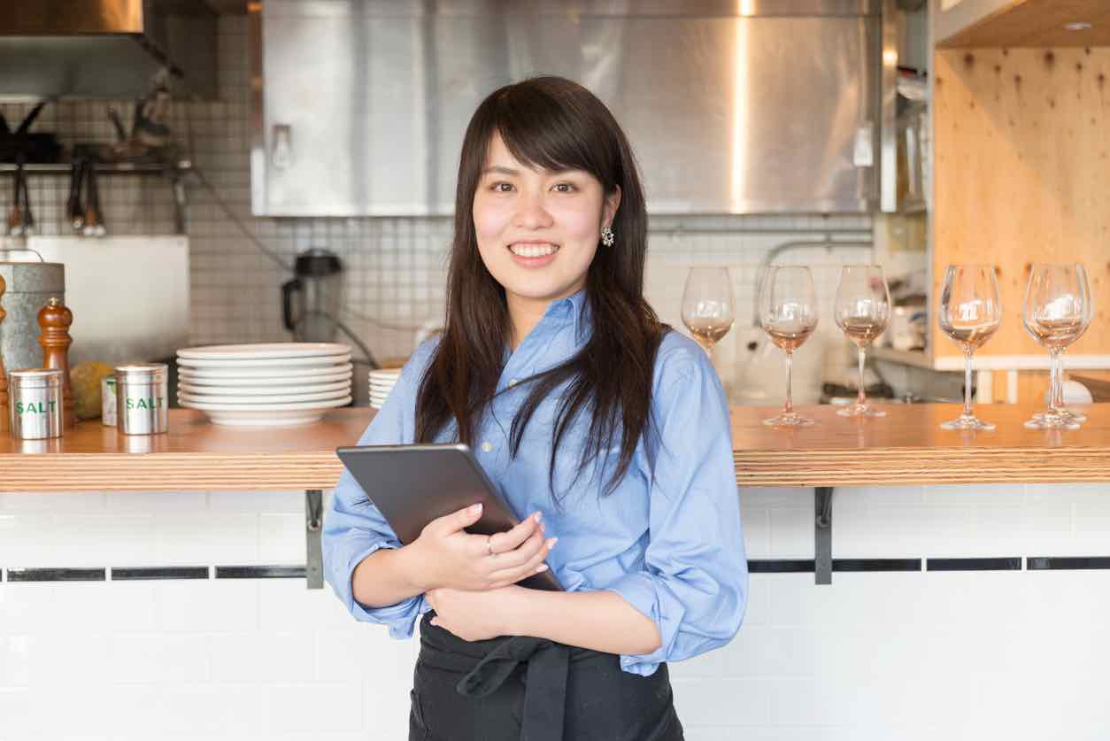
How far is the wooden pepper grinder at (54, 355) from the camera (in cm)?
180.2
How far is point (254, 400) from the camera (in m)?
1.803
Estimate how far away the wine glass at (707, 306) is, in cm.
178.0
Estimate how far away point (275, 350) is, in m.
1.817
